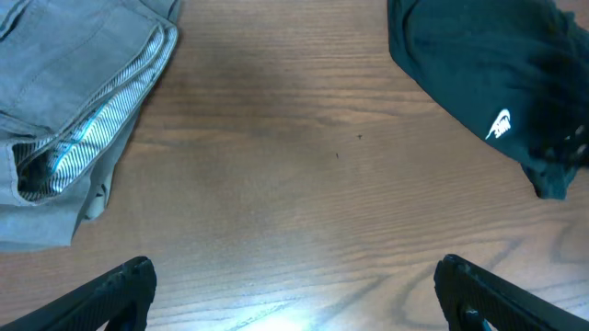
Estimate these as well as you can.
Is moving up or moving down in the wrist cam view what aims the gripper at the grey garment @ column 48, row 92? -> Up
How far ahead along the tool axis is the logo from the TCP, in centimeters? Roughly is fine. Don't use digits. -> Thirty-one centimetres
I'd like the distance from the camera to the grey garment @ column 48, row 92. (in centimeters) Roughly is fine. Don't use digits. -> Twenty-two centimetres
